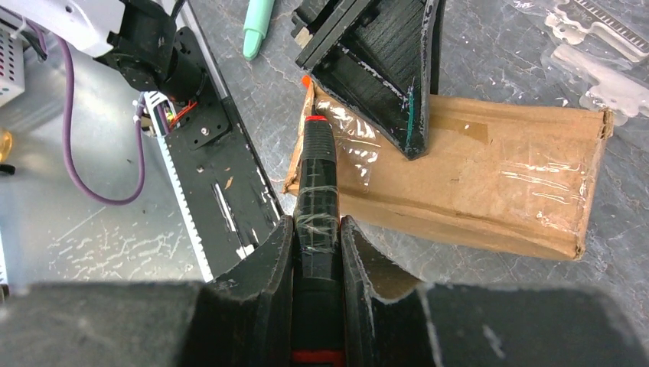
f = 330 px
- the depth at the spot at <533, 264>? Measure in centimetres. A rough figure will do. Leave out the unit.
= 33
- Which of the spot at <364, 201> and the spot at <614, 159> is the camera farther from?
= spot at <614, 159>
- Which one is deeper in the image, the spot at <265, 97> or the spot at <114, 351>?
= spot at <265, 97>
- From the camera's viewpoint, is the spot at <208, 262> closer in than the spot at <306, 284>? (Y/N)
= N
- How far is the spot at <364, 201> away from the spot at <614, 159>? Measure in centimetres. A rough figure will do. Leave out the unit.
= 29
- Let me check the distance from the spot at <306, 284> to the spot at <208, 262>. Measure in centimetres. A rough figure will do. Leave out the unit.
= 36
